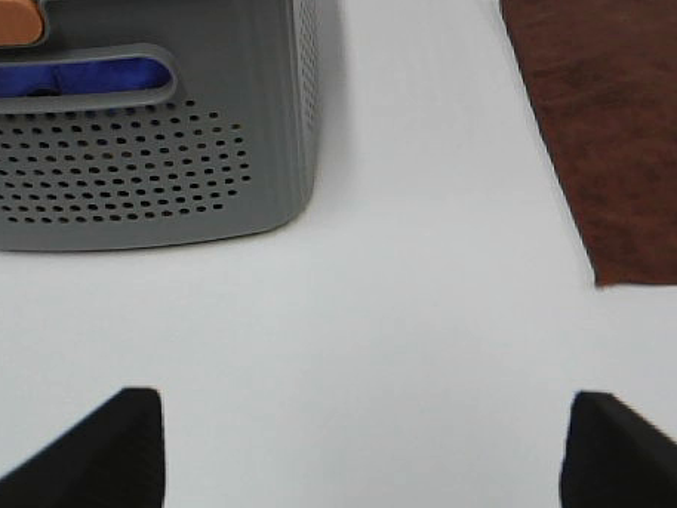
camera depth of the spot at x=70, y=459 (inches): 3.6
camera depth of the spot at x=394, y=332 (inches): 17.1
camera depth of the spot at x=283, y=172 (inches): 17.8
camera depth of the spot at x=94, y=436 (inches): 3.9
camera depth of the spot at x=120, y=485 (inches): 4.0
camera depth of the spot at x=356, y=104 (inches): 22.5
